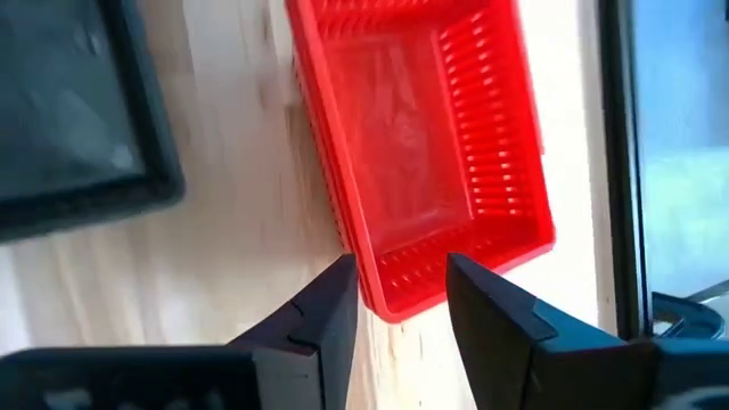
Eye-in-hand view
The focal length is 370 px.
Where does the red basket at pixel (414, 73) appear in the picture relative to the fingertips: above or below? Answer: above
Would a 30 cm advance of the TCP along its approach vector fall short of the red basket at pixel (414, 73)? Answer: no
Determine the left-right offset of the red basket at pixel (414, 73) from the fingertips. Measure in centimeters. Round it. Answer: 2 to the right
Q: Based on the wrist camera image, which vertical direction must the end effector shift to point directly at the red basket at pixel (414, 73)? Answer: up
